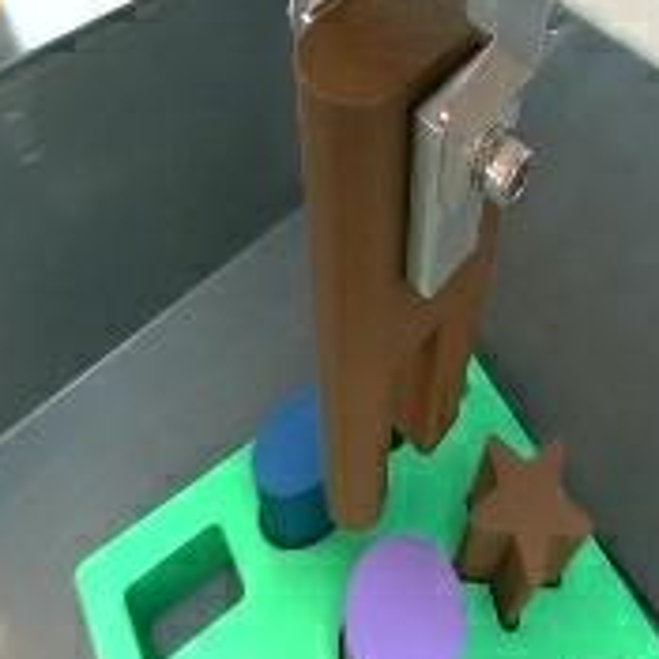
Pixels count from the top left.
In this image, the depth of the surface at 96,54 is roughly 33.5 cm.
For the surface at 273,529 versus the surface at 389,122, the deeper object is the surface at 273,529.
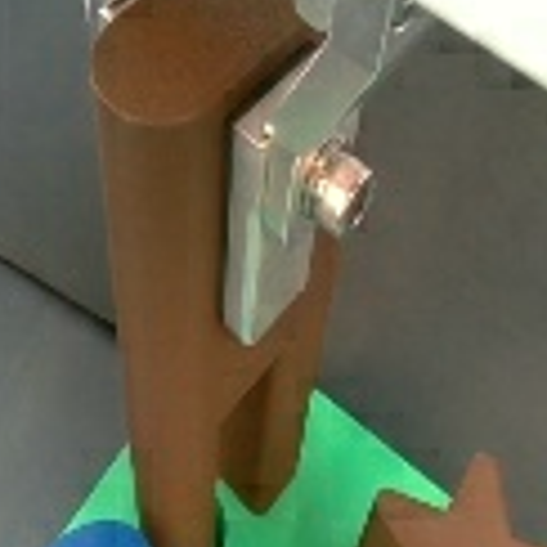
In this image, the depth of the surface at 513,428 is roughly 28.3 cm.
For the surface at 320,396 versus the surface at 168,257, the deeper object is the surface at 320,396.
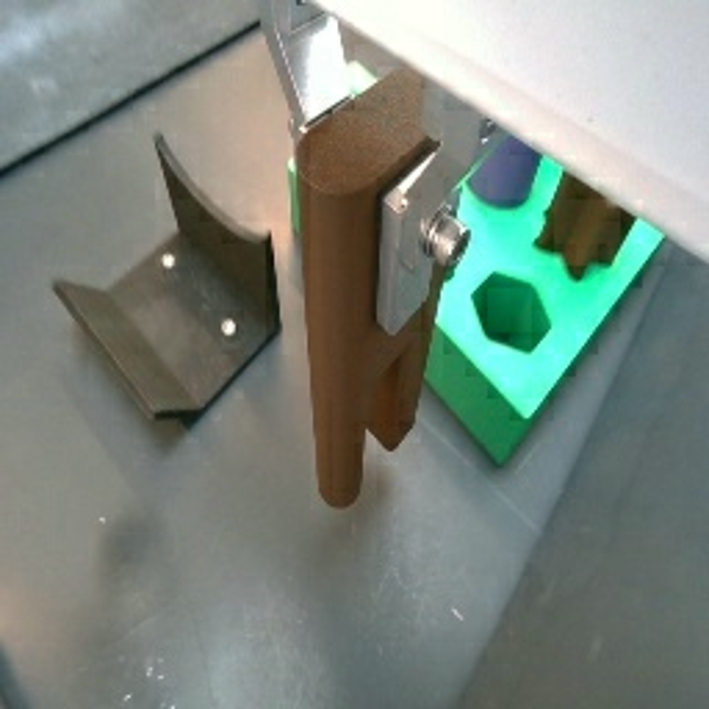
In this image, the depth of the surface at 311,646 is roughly 24.0 cm.
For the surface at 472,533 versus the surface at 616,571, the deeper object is the surface at 472,533.
